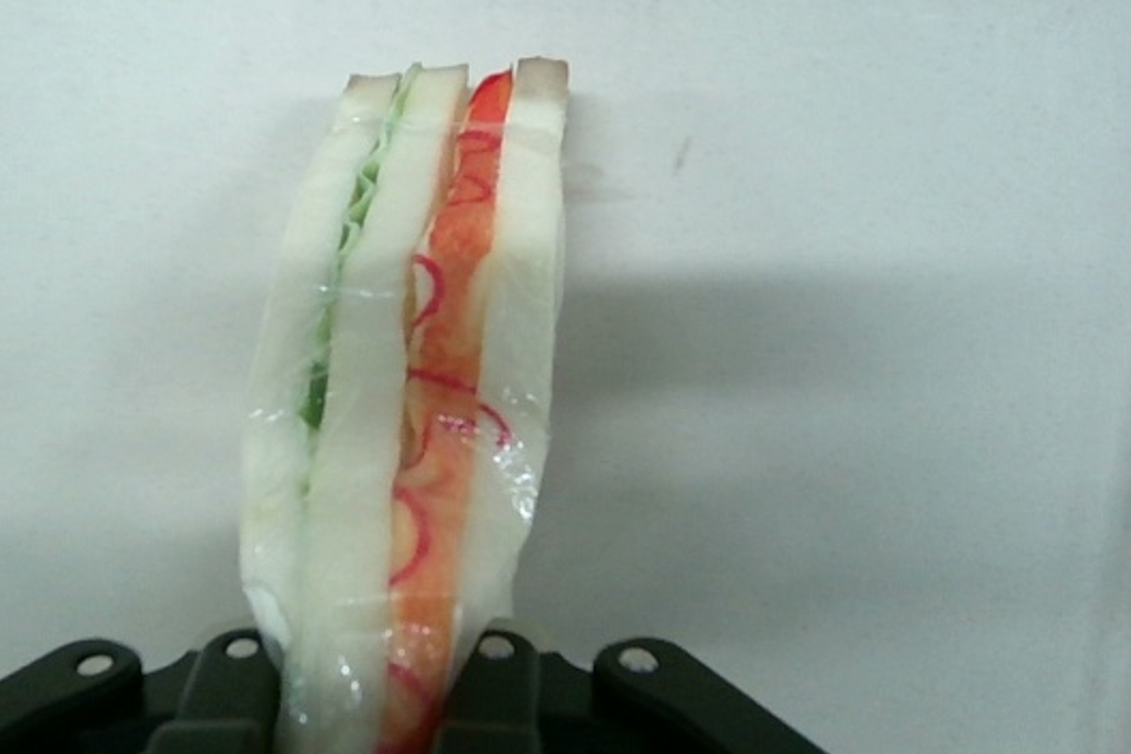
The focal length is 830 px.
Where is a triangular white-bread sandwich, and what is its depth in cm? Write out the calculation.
Location: (399, 386)
Edge pixels: (249, 423), (546, 447)
Apparent span = sqrt((546 - 249)**2 + (447 - 423)**2) = 298 px
Actual span ~ 4.5 cm
Depth = focal length * actual span / apparent span = 830 * 4.5 / 298 = 12.5 cm
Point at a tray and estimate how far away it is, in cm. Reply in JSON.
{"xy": [838, 472], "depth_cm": 21.5}
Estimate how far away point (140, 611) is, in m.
0.221
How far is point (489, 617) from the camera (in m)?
0.114
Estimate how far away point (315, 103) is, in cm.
19.8
